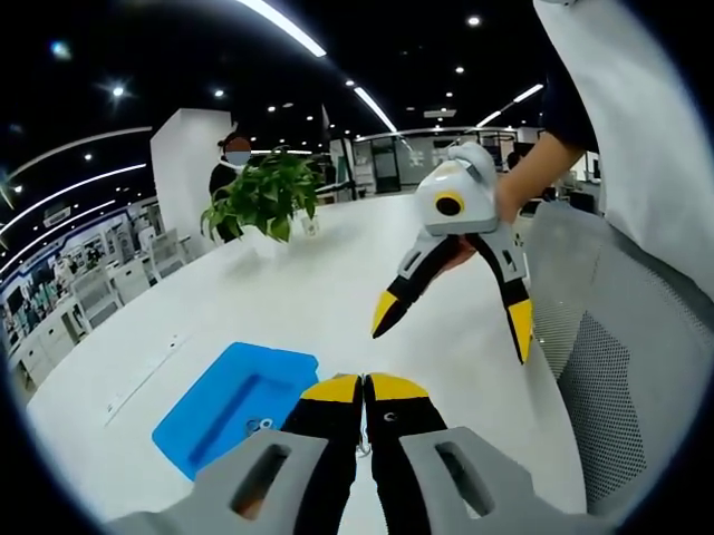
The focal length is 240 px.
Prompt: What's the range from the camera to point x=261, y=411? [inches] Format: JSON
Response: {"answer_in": 8}

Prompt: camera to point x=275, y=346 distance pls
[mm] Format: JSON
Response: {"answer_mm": 314}

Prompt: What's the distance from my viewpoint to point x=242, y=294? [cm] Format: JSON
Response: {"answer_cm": 50}

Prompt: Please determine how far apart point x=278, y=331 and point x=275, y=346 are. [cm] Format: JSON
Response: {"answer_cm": 4}

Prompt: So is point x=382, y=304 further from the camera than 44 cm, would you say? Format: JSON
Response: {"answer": false}

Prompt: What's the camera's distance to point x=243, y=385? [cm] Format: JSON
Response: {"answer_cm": 23}

